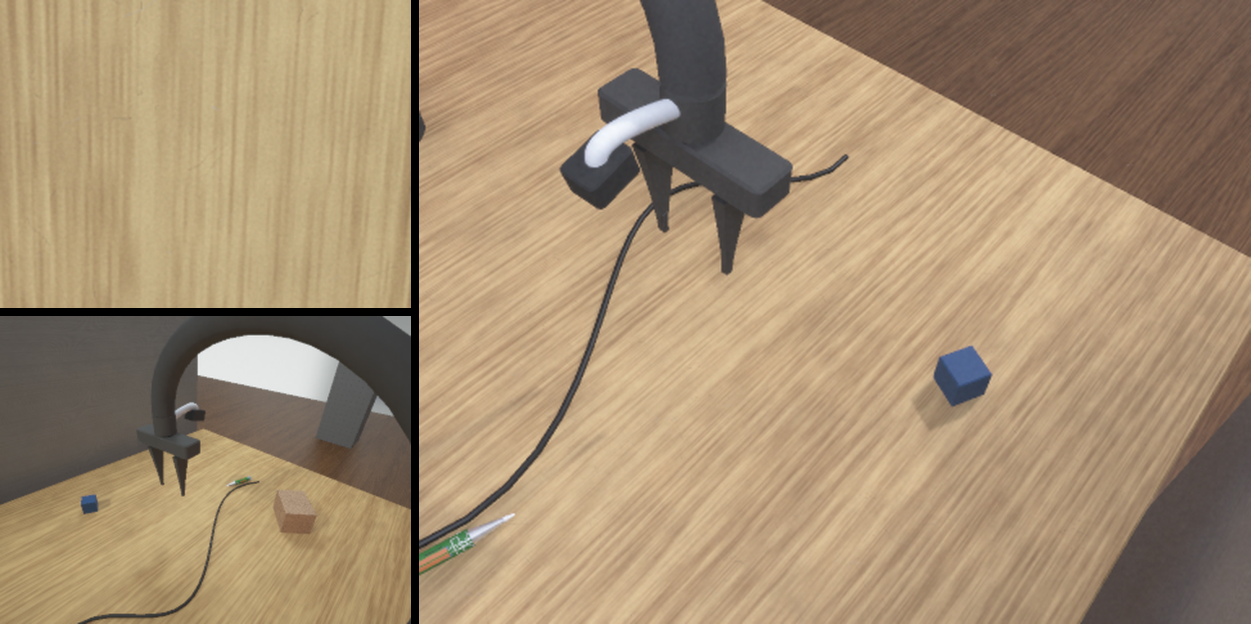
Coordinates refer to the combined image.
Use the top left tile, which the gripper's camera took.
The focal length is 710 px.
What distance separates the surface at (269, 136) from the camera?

25.5 cm

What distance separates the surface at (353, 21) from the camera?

24.6 cm

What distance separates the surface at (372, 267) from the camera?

26.3 cm

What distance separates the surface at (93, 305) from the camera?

26.9 cm

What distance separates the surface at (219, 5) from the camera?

24.7 cm

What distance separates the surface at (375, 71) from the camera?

24.9 cm

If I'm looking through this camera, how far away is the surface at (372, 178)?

25.6 cm

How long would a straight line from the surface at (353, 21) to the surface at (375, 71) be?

1.9 cm

